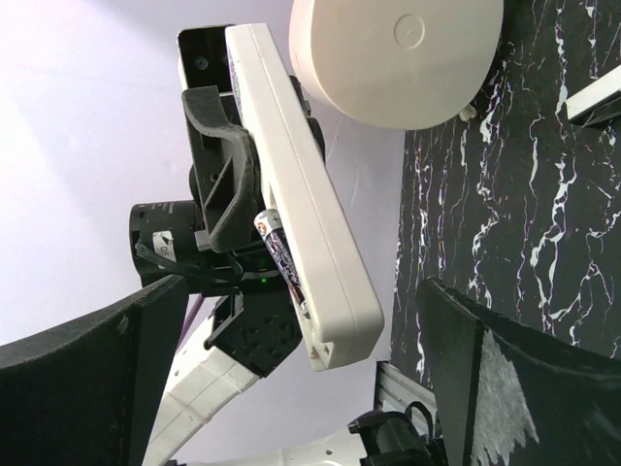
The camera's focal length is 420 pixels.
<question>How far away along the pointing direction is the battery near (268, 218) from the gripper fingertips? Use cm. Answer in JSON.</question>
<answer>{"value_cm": 1.7}</answer>
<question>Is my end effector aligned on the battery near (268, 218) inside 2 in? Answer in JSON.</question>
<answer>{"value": true}</answer>
